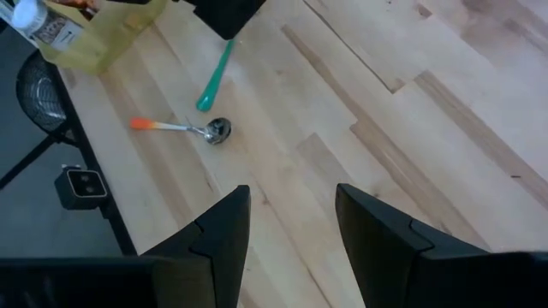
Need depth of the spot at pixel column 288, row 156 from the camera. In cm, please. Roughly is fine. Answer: around 32 cm
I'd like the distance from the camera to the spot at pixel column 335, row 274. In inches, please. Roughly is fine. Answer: around 11 in
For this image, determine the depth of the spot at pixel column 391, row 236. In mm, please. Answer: around 67 mm
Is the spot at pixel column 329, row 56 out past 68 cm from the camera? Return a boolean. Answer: false
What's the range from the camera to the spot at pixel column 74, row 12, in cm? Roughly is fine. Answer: around 37 cm
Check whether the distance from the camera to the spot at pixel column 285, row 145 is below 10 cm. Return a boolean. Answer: false
